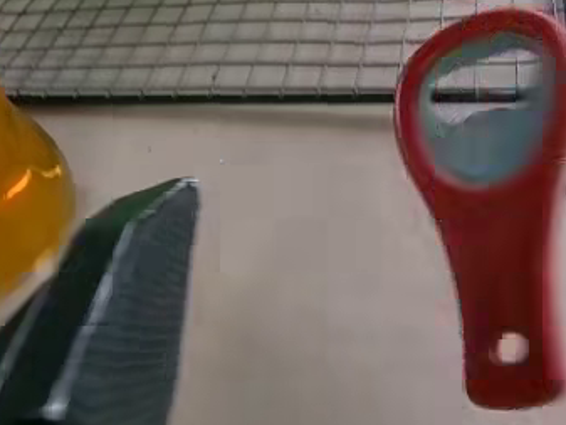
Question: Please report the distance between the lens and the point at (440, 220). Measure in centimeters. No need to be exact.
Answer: 10 cm

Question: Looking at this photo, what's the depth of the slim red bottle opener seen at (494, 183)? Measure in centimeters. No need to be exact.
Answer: 9 cm

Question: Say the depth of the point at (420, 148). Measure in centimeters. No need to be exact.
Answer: 10 cm

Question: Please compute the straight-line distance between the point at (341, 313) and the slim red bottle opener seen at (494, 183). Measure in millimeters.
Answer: 84 mm

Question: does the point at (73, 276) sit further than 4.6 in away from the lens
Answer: no

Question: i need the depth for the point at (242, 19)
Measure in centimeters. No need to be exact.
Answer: 25 cm

